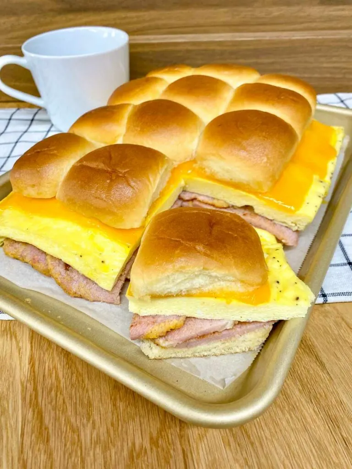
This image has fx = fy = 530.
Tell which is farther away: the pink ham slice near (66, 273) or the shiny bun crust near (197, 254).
The pink ham slice

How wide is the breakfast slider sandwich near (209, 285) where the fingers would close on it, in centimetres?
~7.9cm

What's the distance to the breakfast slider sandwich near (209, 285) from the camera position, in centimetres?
~23.9cm

